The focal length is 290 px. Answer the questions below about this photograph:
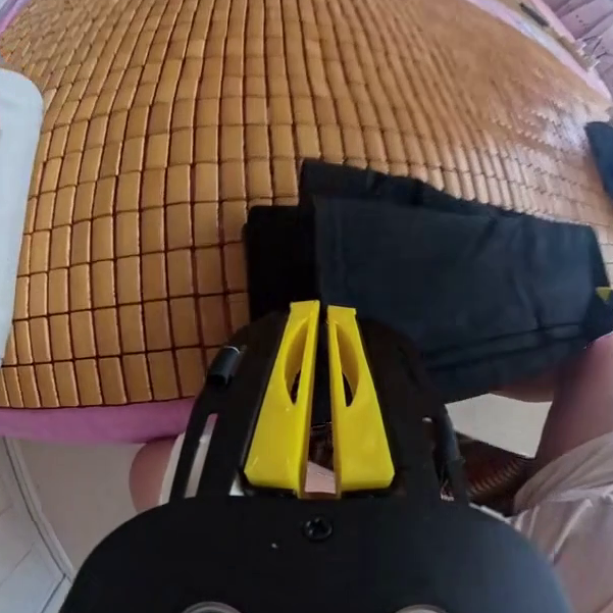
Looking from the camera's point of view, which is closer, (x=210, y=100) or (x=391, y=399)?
(x=391, y=399)

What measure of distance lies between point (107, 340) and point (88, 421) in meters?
0.087

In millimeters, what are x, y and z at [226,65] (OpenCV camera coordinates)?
(-99, -281, 263)

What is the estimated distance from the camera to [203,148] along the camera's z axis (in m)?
0.249

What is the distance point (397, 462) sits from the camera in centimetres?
6.2

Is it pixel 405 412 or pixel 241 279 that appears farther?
pixel 241 279

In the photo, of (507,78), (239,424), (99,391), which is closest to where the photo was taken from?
(239,424)

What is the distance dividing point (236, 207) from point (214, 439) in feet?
0.738

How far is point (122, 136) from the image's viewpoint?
23.3cm

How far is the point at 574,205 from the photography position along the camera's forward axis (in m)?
0.419

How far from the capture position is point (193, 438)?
0.230ft

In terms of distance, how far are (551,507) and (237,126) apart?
0.577 meters

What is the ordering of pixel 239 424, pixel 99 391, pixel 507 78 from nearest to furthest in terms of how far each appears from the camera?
1. pixel 239 424
2. pixel 99 391
3. pixel 507 78

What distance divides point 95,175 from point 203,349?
20.4cm

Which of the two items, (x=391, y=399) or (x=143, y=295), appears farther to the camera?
(x=143, y=295)

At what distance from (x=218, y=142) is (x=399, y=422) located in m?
0.289

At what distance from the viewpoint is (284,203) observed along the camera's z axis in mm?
262

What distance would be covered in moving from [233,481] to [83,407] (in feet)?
0.829

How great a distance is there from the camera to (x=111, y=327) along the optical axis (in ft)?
0.732

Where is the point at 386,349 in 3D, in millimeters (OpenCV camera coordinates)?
(27, 15, 96)

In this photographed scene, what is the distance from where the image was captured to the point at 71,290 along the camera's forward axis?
0.216 meters

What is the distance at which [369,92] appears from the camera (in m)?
0.304

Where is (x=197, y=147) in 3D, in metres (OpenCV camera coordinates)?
(-0.109, -0.154, 0.248)
